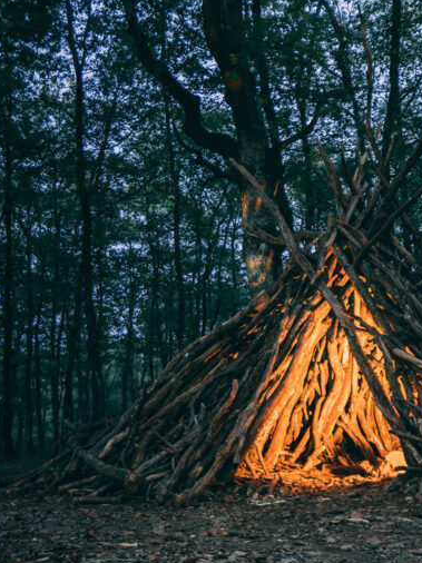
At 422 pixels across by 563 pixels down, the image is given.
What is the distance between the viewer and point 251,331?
271 inches

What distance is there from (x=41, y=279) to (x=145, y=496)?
14.4 m

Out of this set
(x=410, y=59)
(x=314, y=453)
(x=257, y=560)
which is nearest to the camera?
(x=257, y=560)

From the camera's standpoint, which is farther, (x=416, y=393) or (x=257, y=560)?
(x=416, y=393)

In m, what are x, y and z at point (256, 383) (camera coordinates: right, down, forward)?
(0.57, 1.28, 6.14)

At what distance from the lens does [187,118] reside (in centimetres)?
891

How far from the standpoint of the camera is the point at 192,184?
69.9 ft

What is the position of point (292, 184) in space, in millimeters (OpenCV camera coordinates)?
(2203, -2671, 13010)

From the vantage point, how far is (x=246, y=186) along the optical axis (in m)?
8.56

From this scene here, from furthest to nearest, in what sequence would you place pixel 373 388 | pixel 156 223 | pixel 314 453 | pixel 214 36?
pixel 156 223, pixel 214 36, pixel 314 453, pixel 373 388

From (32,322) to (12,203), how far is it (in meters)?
6.41

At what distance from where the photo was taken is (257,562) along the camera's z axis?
127 inches

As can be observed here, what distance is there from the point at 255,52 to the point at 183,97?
1530mm

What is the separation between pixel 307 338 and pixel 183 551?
3.44 meters

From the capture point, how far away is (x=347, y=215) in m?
6.99

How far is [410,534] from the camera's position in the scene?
3.67 metres

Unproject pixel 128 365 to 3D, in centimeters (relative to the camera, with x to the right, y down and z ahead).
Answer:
(-454, 458, 2619)

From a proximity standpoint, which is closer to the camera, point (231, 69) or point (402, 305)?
point (402, 305)

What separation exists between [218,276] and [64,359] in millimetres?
11452

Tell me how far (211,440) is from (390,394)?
2.10 meters

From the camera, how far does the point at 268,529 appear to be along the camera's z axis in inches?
162

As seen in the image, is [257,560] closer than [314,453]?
Yes

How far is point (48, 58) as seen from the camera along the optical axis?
11.8 meters
